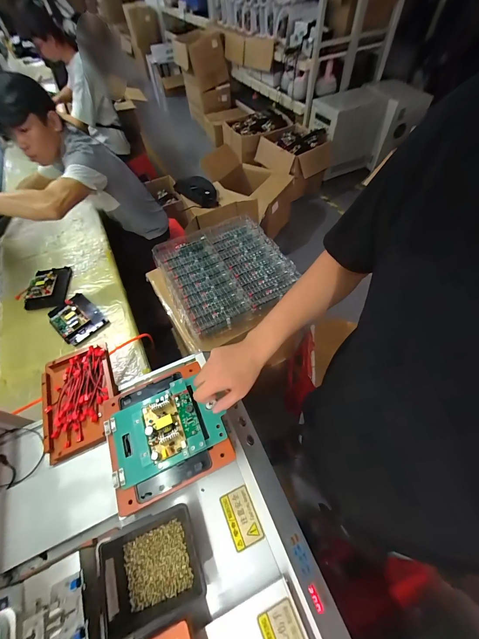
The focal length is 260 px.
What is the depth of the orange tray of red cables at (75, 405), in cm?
56.5
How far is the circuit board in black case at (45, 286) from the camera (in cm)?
93.7
